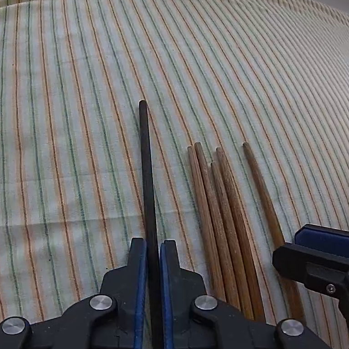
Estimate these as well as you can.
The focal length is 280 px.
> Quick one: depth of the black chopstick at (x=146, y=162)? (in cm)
About 14 centimeters.
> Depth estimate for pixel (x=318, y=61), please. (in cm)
The depth is 25 centimeters.
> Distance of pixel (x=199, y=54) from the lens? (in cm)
That's 19 centimeters.
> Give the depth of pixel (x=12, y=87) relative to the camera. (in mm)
That's 139 millimeters.
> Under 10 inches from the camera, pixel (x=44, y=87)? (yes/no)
yes
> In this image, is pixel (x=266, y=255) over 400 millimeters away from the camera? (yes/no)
no
